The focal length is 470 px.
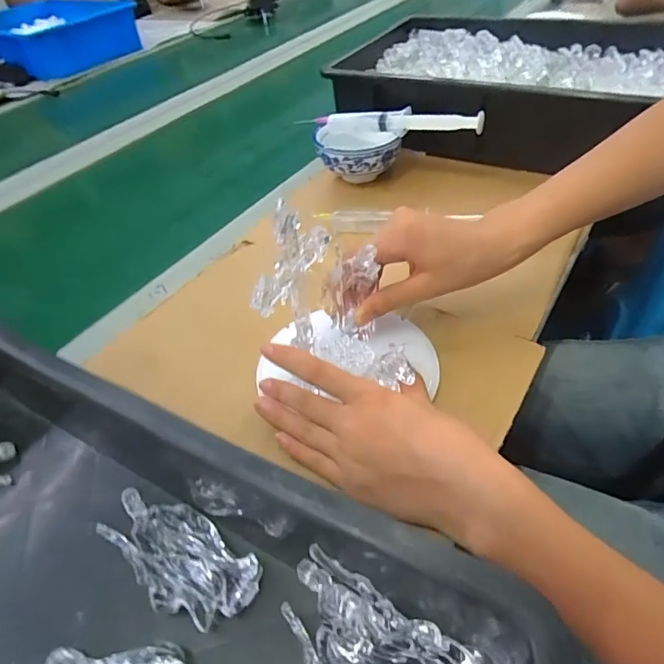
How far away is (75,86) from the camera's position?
1.039 metres

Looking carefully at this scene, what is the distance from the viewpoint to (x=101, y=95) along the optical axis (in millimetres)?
1029

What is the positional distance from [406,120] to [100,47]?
43.62 inches

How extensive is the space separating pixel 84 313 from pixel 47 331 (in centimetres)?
5.0

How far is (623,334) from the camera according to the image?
3.728 feet

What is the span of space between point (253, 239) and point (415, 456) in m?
0.301

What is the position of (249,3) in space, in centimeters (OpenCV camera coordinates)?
(-23.4, -93.2, 133.0)

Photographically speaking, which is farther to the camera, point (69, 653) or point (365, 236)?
point (365, 236)

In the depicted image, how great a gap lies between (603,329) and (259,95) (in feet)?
3.100

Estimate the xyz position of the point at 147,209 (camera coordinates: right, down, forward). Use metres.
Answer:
(-0.253, -0.168, 0.645)

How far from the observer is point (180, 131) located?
71.8cm

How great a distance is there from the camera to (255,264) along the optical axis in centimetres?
45.3

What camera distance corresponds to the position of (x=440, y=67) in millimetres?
663

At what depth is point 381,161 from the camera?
50.4 centimetres

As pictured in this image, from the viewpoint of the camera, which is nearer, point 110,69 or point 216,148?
point 216,148

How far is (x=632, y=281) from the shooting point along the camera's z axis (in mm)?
1108

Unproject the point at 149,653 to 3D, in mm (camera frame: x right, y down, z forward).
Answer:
(-86, 151, 220)

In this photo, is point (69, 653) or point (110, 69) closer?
point (69, 653)

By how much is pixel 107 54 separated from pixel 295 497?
1.442m

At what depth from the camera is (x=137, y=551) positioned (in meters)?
0.250

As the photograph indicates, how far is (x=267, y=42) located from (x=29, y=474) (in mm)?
1250

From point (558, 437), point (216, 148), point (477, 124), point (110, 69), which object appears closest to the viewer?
point (558, 437)

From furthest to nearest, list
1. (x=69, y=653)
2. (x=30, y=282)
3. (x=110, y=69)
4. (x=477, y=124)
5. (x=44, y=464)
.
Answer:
(x=110, y=69) > (x=30, y=282) > (x=477, y=124) > (x=44, y=464) > (x=69, y=653)
